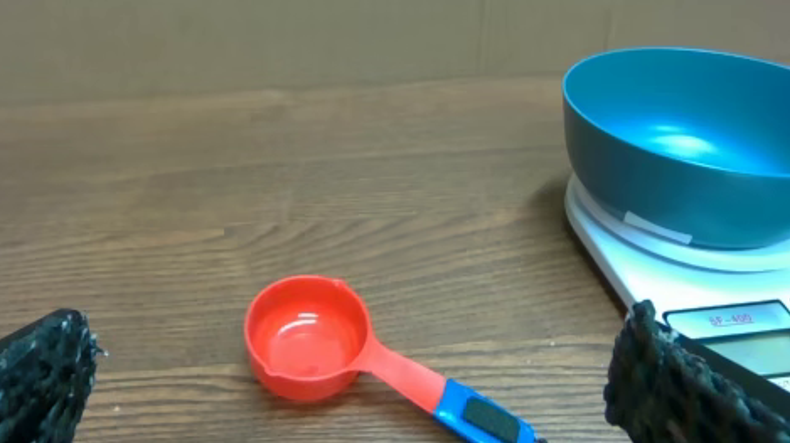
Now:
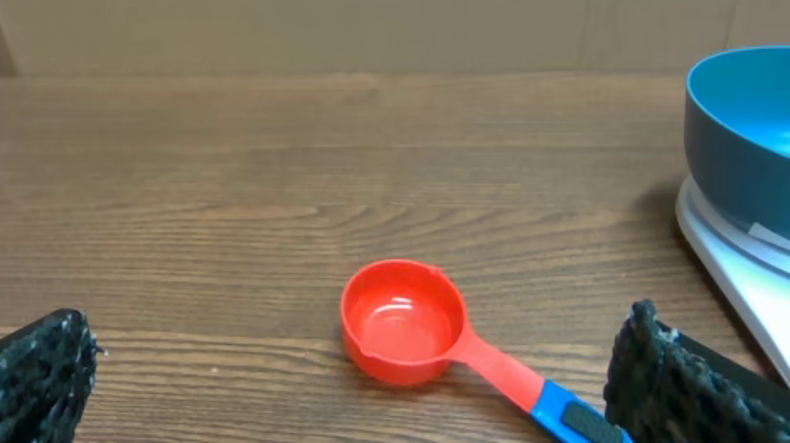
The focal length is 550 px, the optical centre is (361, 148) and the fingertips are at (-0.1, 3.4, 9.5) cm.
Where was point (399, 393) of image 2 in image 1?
[308, 409]
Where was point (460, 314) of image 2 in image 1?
[364, 323]
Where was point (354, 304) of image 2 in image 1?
[259, 324]
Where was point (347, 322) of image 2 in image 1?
[252, 344]
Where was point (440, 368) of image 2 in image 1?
[347, 379]
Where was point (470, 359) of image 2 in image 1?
[375, 368]
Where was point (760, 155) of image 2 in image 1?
[626, 150]
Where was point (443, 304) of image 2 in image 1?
[348, 315]
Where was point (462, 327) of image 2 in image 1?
[366, 337]
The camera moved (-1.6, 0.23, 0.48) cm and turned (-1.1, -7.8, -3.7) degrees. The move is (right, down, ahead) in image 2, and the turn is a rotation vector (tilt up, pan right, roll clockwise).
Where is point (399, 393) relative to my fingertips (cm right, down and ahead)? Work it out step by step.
In image 1: (308, 409)
Lens distortion: small
With the camera's turn undone = (308, 409) rotated by (1.1, 7.8, 3.7) degrees = (367, 393)
Shift in x = 367 - 399 = -32 px
Pixels from centre = 367 - 361 = 6 px
Depth = (focal length · move right - pixels from centre · move ahead) / shift = (550 · (-1.6) - 6 · 0.48) / (-32) = (-880 - 2.88) / (-32) = -882.88 / (-32) = 27.6 cm
Right of the camera = (x - centre x) · depth / focal length = (399 - 361) · 27.6 / 550 = 1.9 cm
Down from the camera = (y - centre y) · depth / focal length = (393 - 148) · 27.6 / 550 = 12.3 cm
Offset = (right, down, depth) - fingertips = (1.9, 12.3, 27.6) - (-0.1, 3.4, 9.5) = (2.0, 8.9, 18.1) cm
Between the fingers? no
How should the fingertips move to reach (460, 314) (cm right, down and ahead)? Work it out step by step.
In image 1: (364, 323)
Lens distortion: small
With the camera's turn undone = (364, 323) rotated by (1.1, 7.8, 3.7) degrees = (428, 315)
Shift in x = 428 - 460 = -32 px
Pixels from centre = 428 - 361 = 67 px
Depth = (focal length · move right - pixels from centre · move ahead) / shift = (550 · (-1.6) - 67 · 0.48) / (-32) = (-880 - 32.16) / (-32) = -912.16 / (-32) = 28.5 cm
Right of the camera = (x - centre x) · depth / focal length = (460 - 361) · 28.5 / 550 = 5.1 cm
Down from the camera = (y - centre y) · depth / focal length = (314 - 148) · 28.5 / 550 = 8.6 cm
Offset = (right, down, depth) - fingertips = (5.1, 8.6, 28.5) - (-0.1, 3.4, 9.5) = (5.2, 5.2, 19.0) cm
Between the fingers? no
